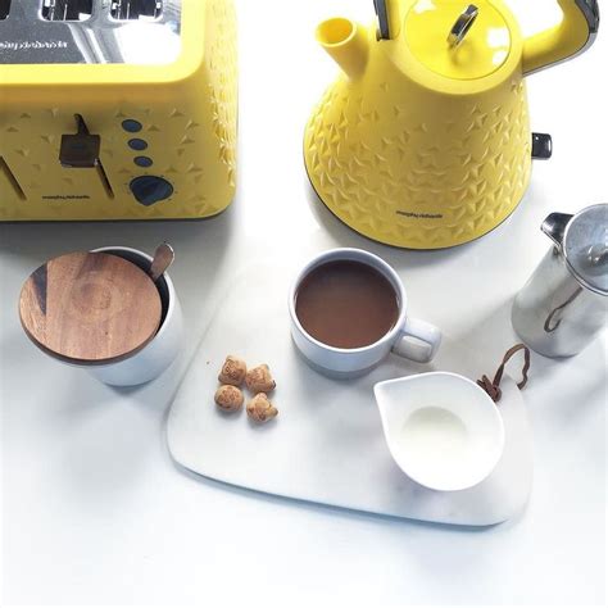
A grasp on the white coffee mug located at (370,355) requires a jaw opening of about 87 millimetres.
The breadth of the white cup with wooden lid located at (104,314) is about 90 millimetres.
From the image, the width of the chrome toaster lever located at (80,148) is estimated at 26 millimetres.
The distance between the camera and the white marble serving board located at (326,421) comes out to 870 millimetres.
